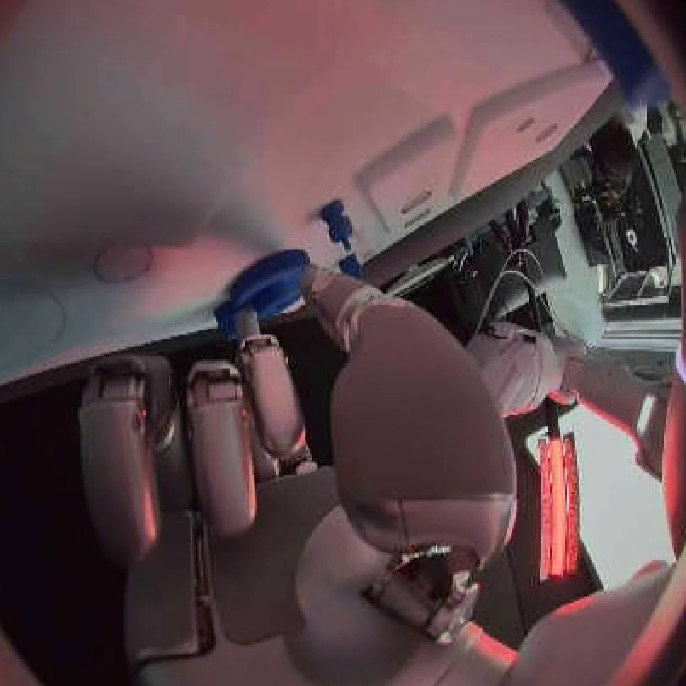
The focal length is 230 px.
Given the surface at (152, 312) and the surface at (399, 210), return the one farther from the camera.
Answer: surface at (399, 210)
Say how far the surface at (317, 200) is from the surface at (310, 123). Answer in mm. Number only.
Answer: 47
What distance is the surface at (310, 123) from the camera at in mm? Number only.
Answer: 56
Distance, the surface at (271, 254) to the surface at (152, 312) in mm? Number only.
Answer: 76
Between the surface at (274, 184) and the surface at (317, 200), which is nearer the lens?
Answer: surface at (274, 184)
